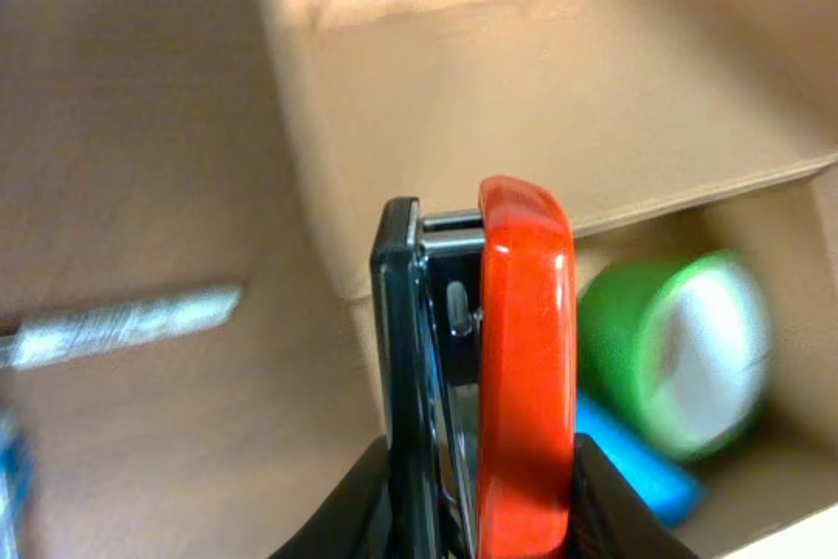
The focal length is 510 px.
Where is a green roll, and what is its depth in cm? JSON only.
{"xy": [671, 315], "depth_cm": 21.6}
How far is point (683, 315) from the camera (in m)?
0.219
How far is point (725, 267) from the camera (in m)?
0.227
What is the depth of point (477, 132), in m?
0.185
